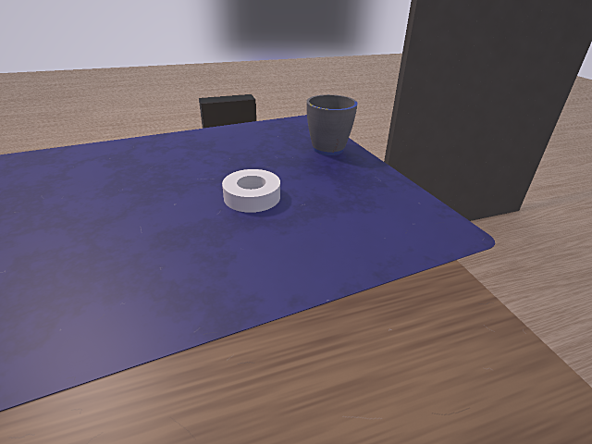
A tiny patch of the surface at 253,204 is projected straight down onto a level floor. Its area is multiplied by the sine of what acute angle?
0 deg
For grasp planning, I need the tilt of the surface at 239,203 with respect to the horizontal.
90 deg
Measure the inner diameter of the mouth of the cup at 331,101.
6.1 cm
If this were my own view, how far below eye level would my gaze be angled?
35 deg
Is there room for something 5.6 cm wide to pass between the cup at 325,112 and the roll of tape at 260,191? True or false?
true
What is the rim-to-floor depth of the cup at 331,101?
6.6 cm
